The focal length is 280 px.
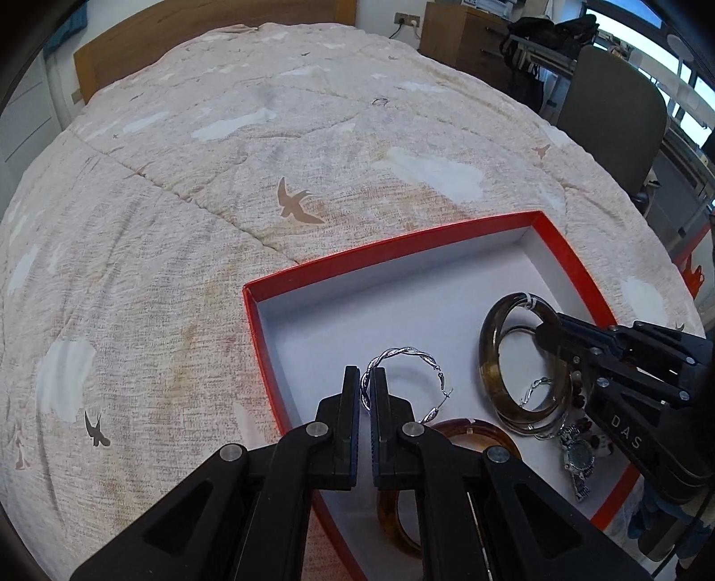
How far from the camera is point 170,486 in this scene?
90mm

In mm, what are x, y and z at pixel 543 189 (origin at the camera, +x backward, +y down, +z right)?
(-238, -128, 199)

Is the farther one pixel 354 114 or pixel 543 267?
pixel 354 114

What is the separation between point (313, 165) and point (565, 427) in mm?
283

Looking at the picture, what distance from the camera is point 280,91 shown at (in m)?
0.344

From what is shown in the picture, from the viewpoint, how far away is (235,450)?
0.062 m

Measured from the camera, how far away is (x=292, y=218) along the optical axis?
178 mm

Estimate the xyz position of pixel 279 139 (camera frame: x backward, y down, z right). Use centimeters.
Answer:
(-24.4, -17.5, -8.9)

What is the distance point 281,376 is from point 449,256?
4.58 inches

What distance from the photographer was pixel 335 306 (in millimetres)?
146

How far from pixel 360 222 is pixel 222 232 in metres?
0.096

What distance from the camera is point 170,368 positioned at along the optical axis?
12.0 cm

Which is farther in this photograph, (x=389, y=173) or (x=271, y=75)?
(x=271, y=75)

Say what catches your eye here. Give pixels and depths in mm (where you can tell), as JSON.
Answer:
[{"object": "twisted silver hoop earring", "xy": [402, 355]}, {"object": "watch", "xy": [578, 455]}, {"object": "grey chair", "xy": [612, 111]}, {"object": "red box", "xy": [402, 241], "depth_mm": 134}, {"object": "beige quilt", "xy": [223, 178], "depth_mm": 202}]

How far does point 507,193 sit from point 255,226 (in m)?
0.220

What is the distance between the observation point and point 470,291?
6.41 inches

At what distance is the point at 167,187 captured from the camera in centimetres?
19.9

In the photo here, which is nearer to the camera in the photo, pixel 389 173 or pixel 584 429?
pixel 584 429
